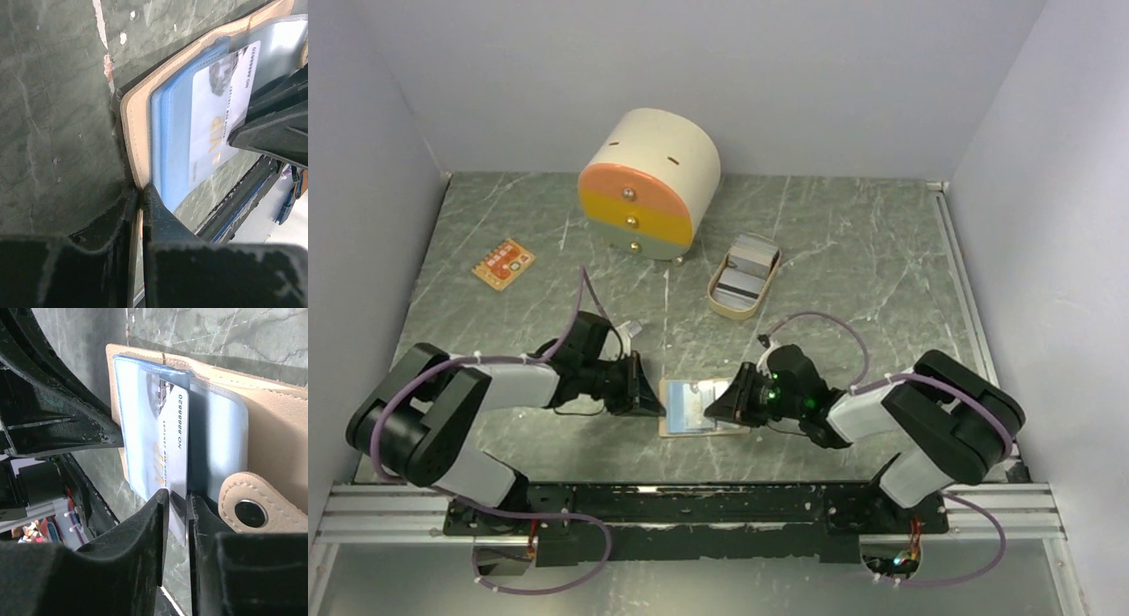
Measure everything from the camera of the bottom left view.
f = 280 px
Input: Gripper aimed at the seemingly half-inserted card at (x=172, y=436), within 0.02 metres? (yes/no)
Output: No.
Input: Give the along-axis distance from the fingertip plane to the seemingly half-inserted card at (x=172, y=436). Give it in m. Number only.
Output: 0.010
